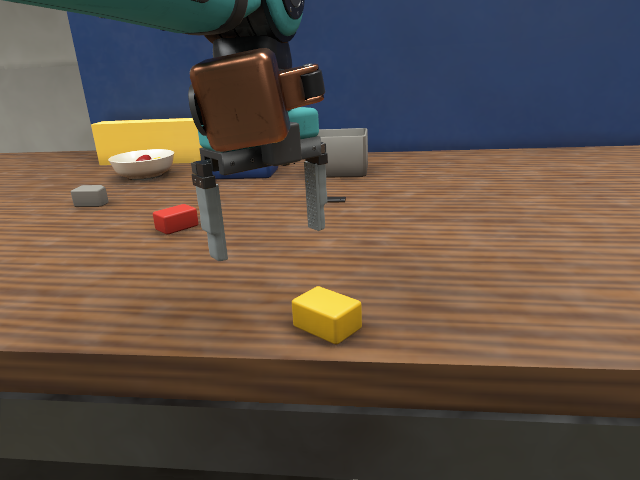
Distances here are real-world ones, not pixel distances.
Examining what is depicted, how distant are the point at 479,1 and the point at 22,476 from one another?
178.6 cm

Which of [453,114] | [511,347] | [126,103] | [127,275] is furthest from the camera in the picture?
[126,103]

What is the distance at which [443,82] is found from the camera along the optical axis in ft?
4.047

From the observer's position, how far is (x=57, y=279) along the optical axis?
64.2 centimetres

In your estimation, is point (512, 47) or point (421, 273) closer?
point (421, 273)

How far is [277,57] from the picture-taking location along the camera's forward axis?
428mm

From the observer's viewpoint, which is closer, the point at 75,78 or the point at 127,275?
the point at 127,275

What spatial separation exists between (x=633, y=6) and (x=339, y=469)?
1.220 m

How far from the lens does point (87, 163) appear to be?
137.5cm

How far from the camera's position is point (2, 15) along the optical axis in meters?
3.481

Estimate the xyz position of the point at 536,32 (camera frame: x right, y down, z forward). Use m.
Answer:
(0.516, -0.495, 1.168)

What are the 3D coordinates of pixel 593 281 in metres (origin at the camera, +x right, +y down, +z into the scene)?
(0.314, 0.048, 0.562)

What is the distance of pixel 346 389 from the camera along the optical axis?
17.84 inches

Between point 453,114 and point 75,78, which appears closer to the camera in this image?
point 453,114

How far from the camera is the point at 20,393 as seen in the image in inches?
19.79

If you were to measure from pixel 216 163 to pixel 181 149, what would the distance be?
35.59 inches

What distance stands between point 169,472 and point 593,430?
4.259 ft

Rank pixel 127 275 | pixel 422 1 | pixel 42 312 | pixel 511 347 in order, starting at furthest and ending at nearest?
1. pixel 422 1
2. pixel 127 275
3. pixel 42 312
4. pixel 511 347

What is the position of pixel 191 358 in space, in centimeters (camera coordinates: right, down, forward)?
(-12.1, 11.2, 46.2)

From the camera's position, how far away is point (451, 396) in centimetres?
44.2

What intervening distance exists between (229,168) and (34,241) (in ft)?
1.699

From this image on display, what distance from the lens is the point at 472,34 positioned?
1.186 meters

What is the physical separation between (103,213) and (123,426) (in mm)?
526
